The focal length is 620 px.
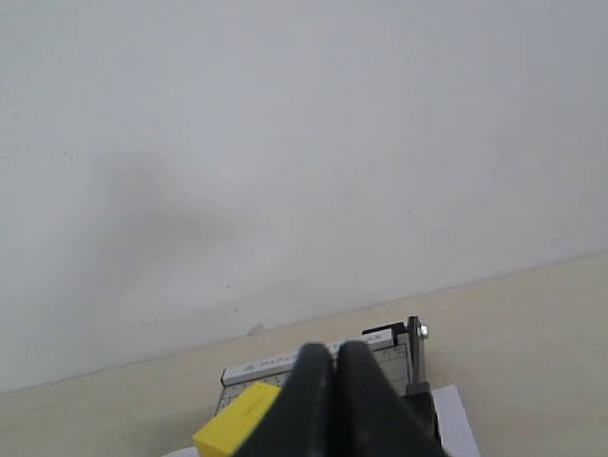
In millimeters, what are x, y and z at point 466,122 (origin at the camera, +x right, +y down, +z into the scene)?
(163, -106, 609)

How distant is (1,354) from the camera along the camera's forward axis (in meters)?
0.80

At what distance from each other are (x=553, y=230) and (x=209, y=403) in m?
0.40

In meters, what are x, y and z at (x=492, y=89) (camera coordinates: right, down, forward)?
(0.183, -0.135, 0.593)

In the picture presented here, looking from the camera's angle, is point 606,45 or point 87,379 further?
point 87,379

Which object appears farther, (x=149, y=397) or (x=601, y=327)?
(x=149, y=397)

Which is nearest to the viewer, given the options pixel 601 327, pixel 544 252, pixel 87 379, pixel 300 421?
pixel 300 421

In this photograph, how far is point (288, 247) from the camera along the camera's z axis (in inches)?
27.20

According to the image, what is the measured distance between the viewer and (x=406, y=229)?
66.4 cm

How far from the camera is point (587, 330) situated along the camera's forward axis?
1.750ft

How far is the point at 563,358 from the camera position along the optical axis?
20.14 inches

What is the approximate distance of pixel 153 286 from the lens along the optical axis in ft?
2.40

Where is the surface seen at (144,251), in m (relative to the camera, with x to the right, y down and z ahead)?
(-0.180, 0.026, 0.715)

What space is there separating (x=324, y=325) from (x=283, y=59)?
29.4cm

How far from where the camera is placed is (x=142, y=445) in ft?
1.99

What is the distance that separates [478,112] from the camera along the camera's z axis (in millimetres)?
603

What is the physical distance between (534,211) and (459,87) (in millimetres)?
156

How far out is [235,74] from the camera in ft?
2.03

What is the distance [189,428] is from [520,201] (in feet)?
1.32

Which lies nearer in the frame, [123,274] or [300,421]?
[300,421]

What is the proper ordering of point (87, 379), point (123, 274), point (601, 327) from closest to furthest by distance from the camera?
point (601, 327) < point (123, 274) < point (87, 379)

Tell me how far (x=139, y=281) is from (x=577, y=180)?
495 mm

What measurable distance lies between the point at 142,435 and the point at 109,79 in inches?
13.97
